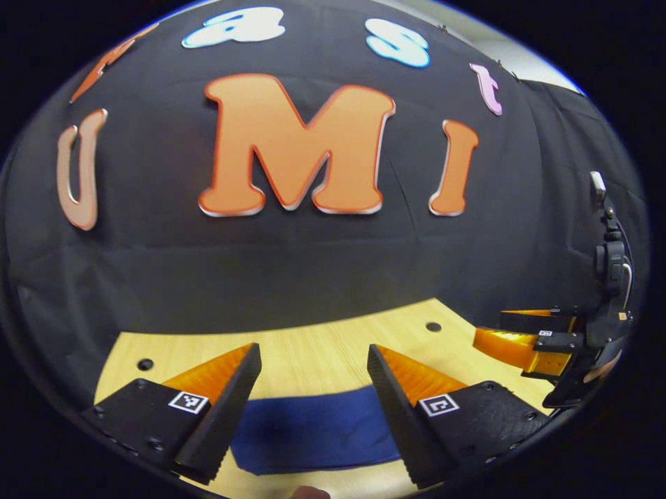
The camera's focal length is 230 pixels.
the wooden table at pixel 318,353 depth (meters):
0.53
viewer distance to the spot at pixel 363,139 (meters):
0.36
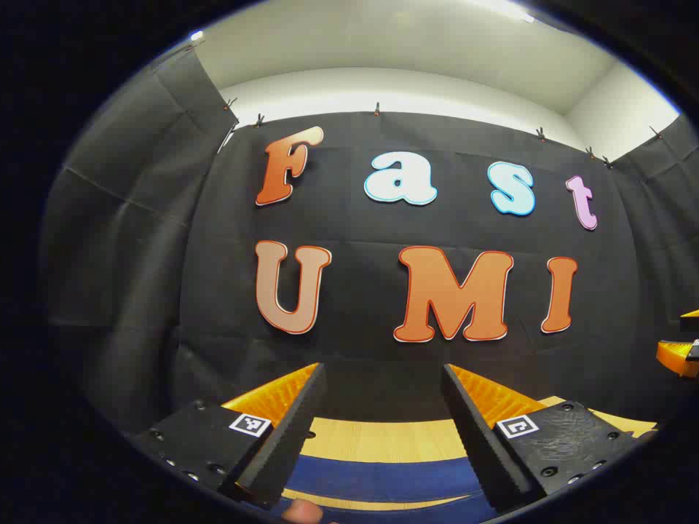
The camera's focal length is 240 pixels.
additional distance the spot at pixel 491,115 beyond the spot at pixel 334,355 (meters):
0.13
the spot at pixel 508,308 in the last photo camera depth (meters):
0.61
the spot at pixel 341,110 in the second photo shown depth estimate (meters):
0.91
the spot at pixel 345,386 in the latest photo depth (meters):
0.68
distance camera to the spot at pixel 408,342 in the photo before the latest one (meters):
0.57
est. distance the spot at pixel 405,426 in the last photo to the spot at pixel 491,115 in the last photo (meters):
1.70
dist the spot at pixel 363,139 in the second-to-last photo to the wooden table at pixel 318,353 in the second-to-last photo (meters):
0.58
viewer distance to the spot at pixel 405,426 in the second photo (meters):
0.67
